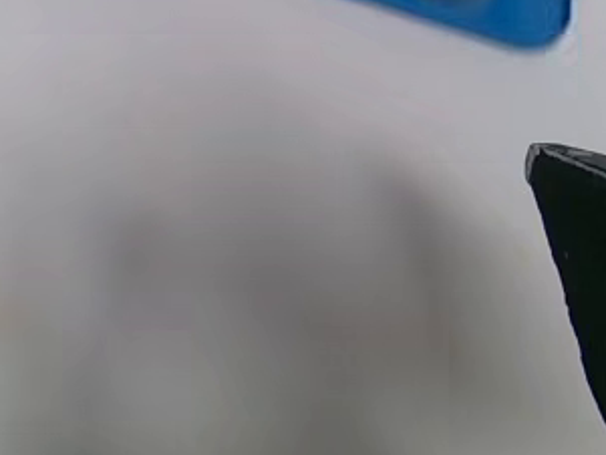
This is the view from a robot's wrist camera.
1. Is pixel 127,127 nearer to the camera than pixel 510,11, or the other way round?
pixel 127,127
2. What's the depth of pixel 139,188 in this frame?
around 0.175 m
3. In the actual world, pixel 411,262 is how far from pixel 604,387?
around 0.085 m
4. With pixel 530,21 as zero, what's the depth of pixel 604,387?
around -0.146 m
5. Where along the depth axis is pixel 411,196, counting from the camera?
around 0.192 m
